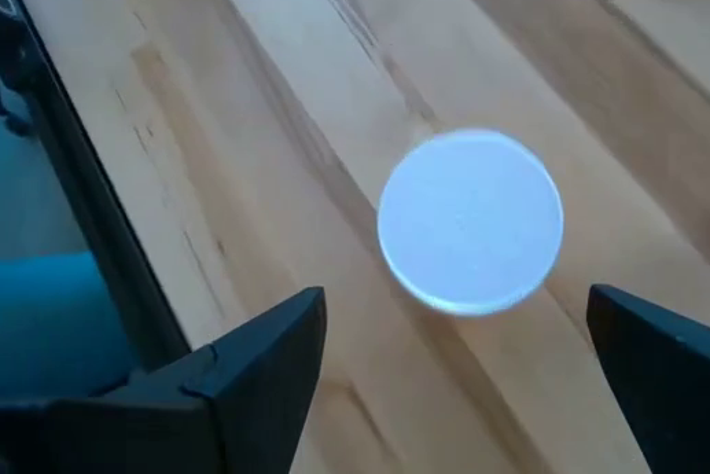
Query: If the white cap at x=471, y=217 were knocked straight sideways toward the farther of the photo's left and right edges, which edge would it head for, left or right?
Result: left
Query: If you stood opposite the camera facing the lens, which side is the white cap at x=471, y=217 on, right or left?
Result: left
